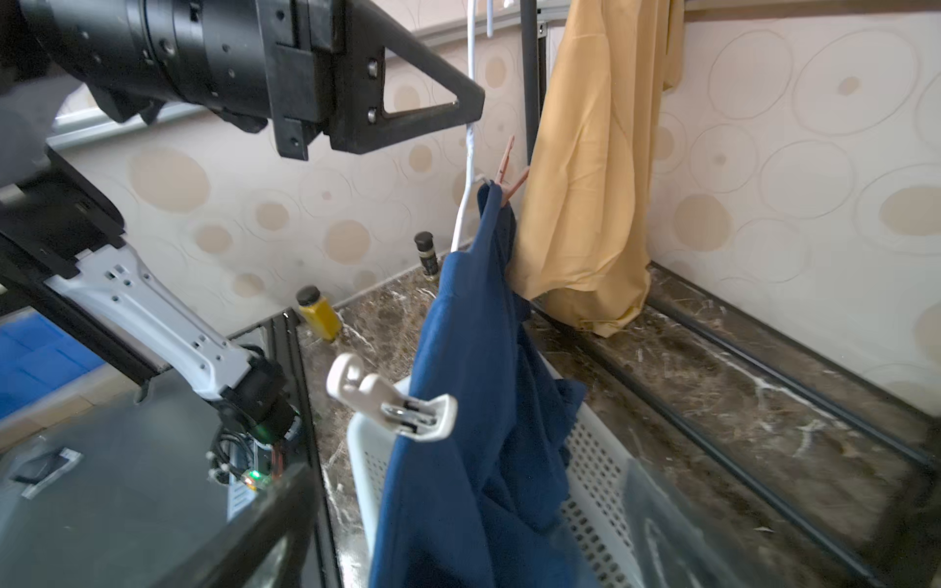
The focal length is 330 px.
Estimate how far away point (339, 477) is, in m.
0.481
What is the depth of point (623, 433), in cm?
46.1
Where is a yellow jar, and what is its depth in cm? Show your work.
Pixel: (315, 309)
Opposite edges: (301, 289), (335, 337)
Apparent size = sqrt((335 - 301)^2 + (337 - 289)^2) = 59 px
Actual size ≈ 11.5 cm
Depth = focal length * actual size / apparent size = 330 * 11.5 / 59 = 64.3 cm
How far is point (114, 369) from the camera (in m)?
0.663
